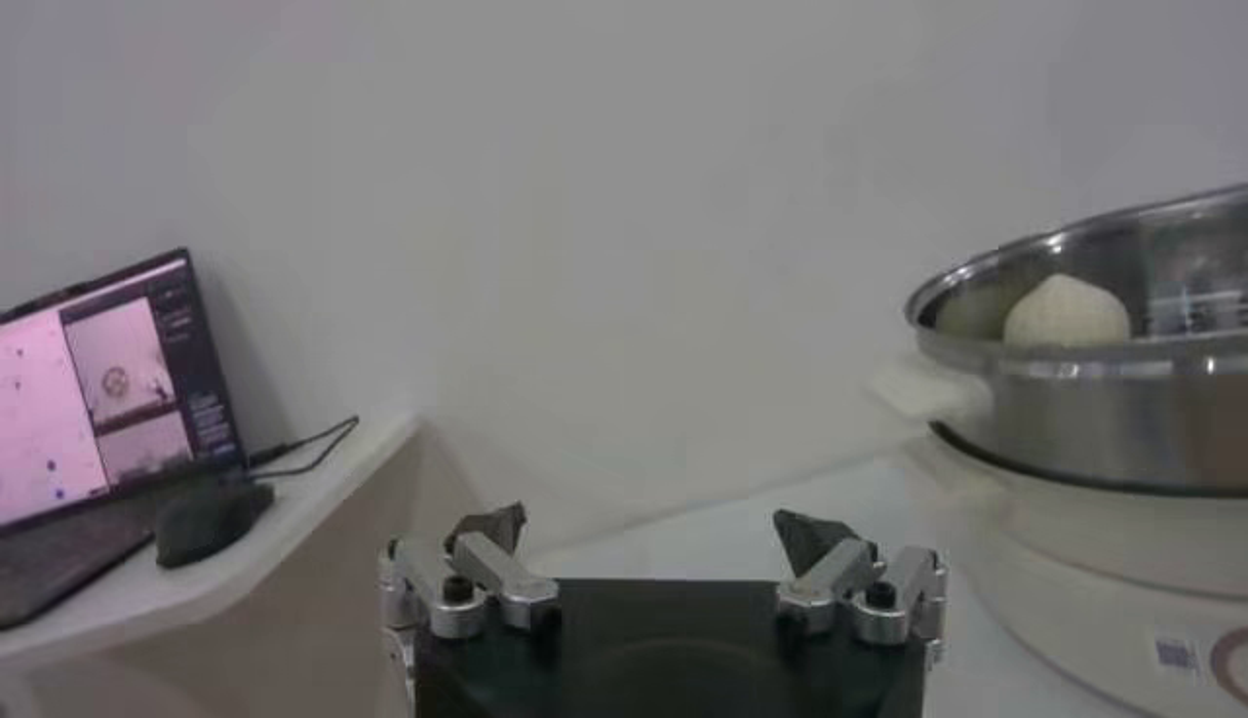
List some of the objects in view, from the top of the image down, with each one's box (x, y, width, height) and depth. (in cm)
1. black laptop: [0, 250, 246, 378]; 71.6 cm
2. white steamed bun: [1004, 273, 127, 74]; 43.1 cm
3. black computer mouse: [154, 484, 119, 84]; 48.4 cm

